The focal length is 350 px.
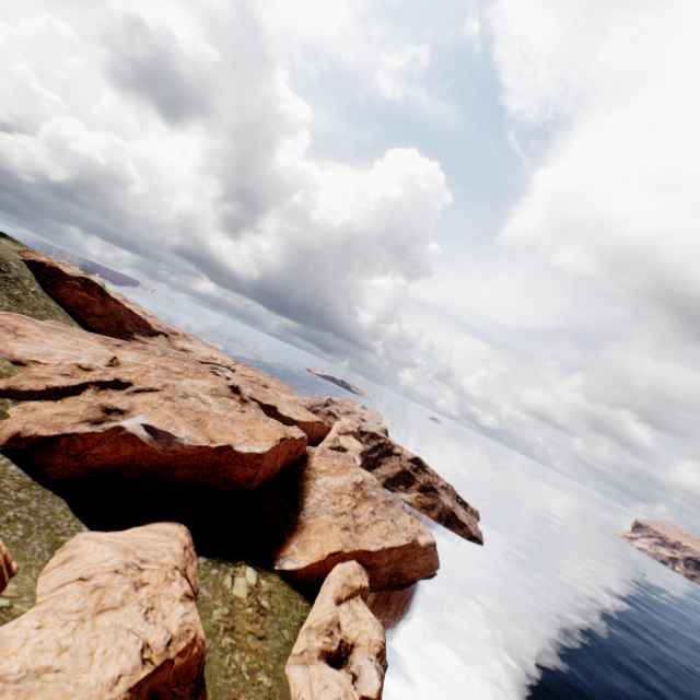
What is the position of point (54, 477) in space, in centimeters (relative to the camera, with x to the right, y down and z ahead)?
(-2321, 999, 2745)

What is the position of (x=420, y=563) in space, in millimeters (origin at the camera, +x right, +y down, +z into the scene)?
(9152, 27740, 45406)

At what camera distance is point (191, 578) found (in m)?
26.6

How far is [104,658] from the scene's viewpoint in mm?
16406

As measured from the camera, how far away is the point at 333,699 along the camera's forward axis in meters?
24.2

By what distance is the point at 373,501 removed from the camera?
52.2 m

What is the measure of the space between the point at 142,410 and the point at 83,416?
480cm

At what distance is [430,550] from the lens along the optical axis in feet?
151

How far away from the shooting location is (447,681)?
3509 centimetres

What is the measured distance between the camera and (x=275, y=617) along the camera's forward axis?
100 ft

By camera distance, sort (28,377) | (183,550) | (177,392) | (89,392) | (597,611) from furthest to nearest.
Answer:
(597,611) > (177,392) > (89,392) > (28,377) > (183,550)

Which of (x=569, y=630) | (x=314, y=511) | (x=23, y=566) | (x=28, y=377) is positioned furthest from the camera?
(x=569, y=630)

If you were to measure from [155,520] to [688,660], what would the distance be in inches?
3880

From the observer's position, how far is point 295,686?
994 inches

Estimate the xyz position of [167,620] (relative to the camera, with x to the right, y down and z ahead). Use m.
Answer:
(-10.09, 15.00, 19.39)

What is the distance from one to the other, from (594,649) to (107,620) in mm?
70002

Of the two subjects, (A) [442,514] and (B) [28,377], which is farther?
(A) [442,514]

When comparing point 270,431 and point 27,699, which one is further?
point 270,431

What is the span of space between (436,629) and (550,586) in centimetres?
4349

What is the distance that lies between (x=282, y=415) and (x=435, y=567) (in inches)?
1517

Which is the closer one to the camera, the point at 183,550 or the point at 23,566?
the point at 23,566

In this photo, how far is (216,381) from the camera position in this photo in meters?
63.4

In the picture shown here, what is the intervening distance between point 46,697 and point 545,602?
74270 millimetres
